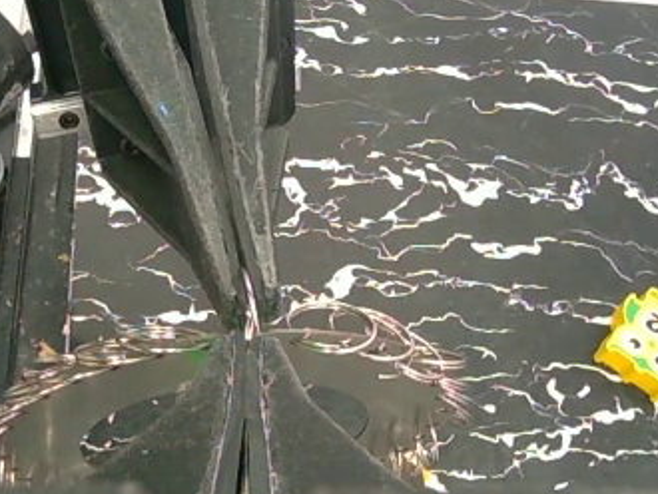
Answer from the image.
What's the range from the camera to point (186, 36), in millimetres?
Estimated at 176 millimetres.
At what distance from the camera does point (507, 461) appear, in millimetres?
Depth: 477 millimetres.
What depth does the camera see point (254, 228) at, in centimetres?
Around 16.9 centimetres.
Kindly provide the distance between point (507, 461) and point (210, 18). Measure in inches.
Estimated: 14.9 inches.
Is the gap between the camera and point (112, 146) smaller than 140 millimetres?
no
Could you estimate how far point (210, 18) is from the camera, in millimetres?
I'd estimate 171 millimetres.
